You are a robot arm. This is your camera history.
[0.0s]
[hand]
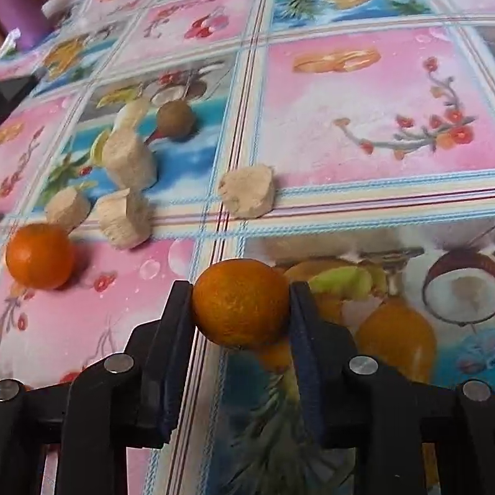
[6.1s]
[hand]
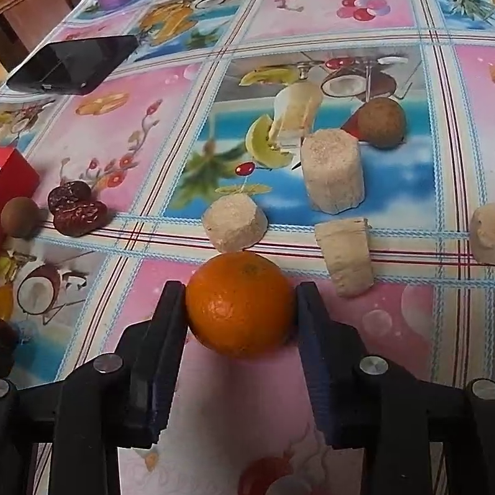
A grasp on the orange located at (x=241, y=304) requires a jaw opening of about 3.3 centimeters.
